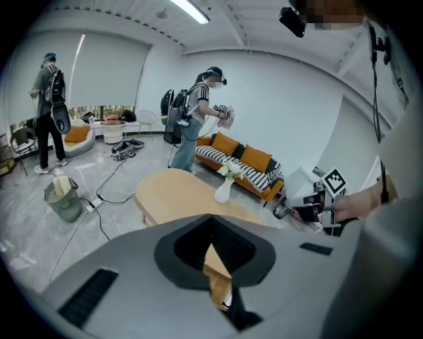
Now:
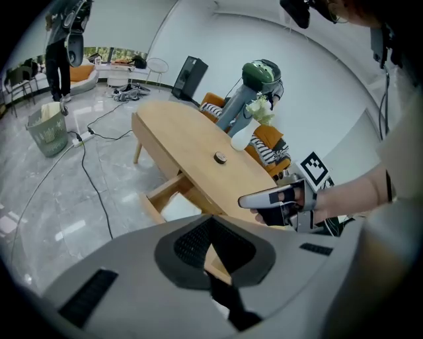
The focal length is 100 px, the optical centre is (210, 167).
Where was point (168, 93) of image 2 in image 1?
[161, 139]
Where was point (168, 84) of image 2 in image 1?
[159, 130]
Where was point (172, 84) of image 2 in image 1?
[163, 129]
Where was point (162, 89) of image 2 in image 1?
[154, 137]
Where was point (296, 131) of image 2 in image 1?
[283, 147]
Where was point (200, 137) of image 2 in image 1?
[187, 205]
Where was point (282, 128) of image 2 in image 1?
[269, 149]
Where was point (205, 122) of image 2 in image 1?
[191, 183]
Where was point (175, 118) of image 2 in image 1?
[166, 192]
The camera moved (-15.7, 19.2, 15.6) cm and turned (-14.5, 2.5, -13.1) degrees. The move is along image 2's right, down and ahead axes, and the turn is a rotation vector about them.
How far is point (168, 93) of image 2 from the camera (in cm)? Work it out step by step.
In image 1: (161, 139)
Lens distortion: too large to triangulate
Depth ≈ 213.7 cm
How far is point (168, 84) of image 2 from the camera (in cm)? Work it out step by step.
In image 1: (159, 130)
Lens distortion: too large to triangulate
Depth ≈ 232.1 cm
